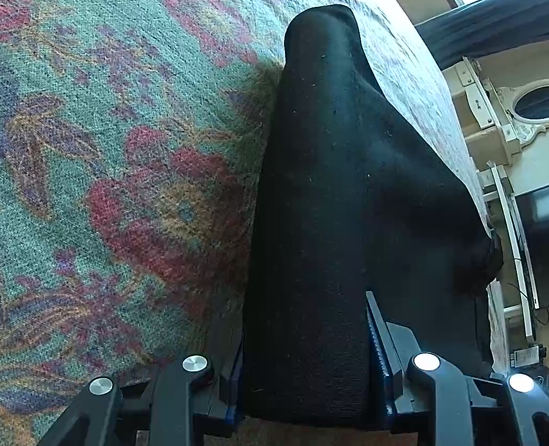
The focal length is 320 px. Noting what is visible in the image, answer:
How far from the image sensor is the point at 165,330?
0.103 meters

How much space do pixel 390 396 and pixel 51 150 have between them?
12.5 cm

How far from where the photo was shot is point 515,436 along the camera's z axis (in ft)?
0.149

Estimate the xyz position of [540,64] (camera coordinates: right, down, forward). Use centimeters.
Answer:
(257.9, -159.3, 208.7)

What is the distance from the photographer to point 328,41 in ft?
0.541

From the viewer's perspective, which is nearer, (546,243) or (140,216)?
(140,216)

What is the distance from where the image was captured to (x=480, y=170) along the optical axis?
6.887 feet

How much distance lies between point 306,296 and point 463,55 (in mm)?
3366

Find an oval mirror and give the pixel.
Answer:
(541, 103)

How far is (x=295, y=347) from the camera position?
0.282 ft

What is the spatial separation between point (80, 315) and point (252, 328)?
0.178 ft

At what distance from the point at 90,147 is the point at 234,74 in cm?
9.9

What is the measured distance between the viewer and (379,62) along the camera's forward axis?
1.469 ft

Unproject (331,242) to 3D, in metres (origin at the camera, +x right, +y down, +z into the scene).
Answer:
(0.018, 0.006, 0.104)

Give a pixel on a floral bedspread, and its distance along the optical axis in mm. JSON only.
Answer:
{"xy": [47, 132], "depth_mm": 87}

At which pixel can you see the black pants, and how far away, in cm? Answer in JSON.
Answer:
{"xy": [336, 206], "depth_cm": 11.1}

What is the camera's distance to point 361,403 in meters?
0.078

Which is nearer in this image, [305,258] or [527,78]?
[305,258]

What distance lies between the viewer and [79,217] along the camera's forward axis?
9.1cm

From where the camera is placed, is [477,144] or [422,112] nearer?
[422,112]
